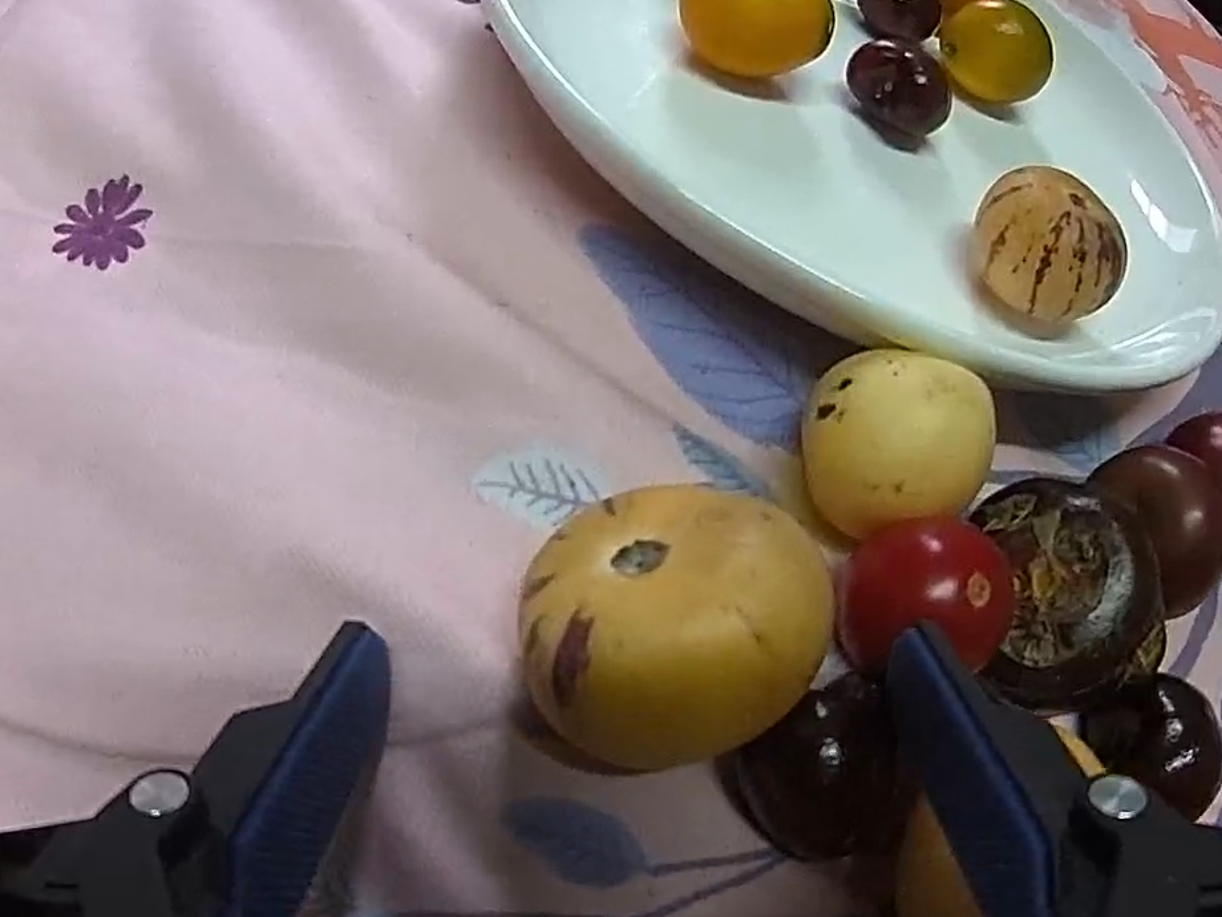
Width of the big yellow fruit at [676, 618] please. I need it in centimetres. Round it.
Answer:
4 cm
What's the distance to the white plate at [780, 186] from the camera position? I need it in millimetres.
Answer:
201 mm
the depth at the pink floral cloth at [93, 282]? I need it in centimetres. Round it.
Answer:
14 cm
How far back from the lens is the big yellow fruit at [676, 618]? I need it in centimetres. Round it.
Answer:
10 cm
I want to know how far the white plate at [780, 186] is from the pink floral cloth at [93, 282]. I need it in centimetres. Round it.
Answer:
16 cm
